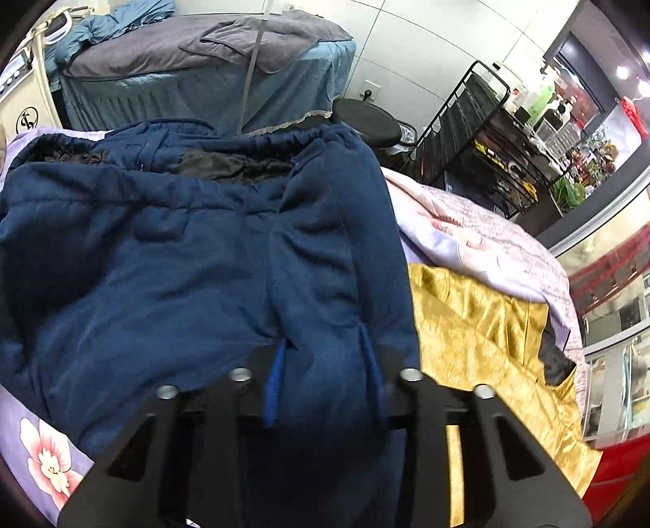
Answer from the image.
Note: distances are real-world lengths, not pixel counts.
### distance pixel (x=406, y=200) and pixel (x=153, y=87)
About 92.5cm, straight-line.

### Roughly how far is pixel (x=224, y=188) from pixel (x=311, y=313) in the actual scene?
It comes to 11.6cm.

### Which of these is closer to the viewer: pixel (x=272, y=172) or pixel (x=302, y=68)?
That's pixel (x=272, y=172).

